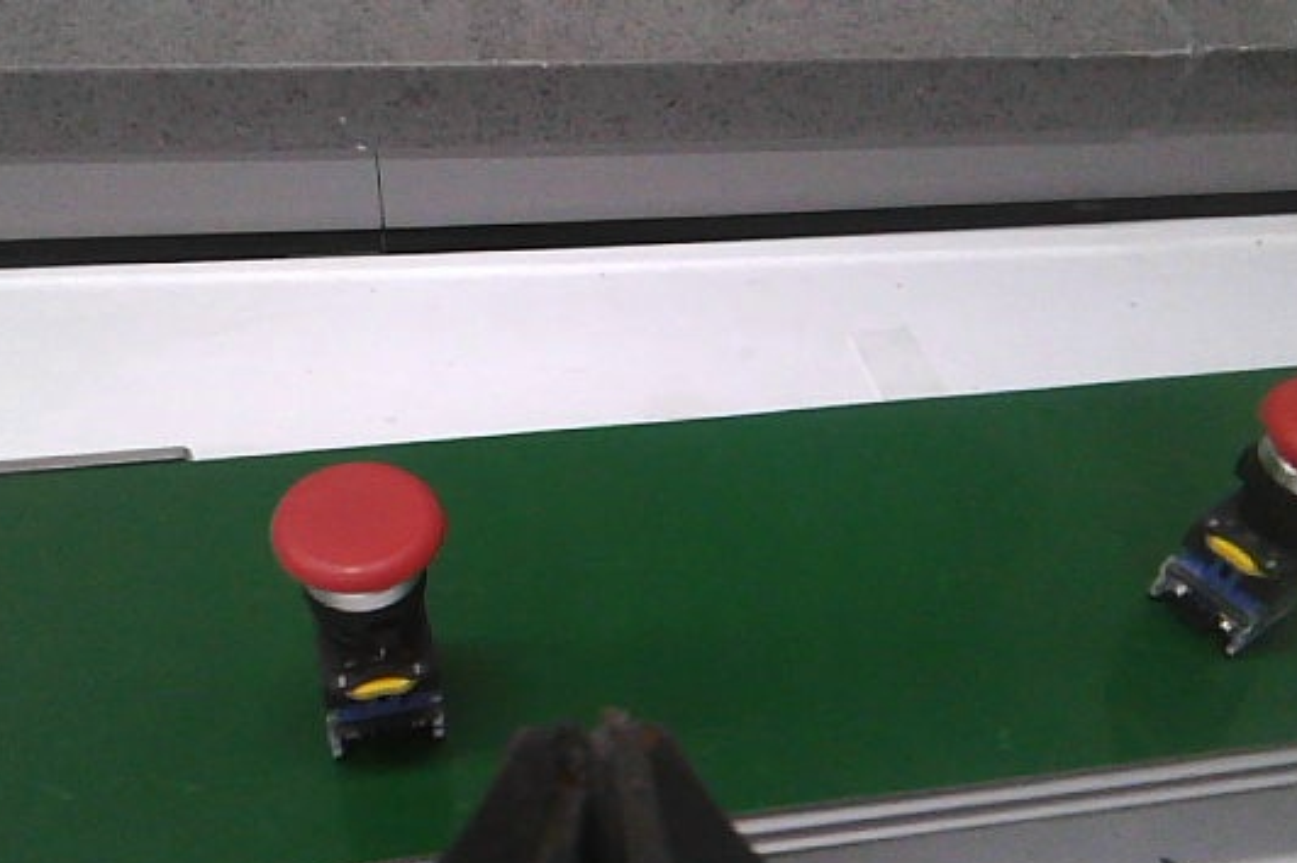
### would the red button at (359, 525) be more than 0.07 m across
no

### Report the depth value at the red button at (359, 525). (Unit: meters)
0.269

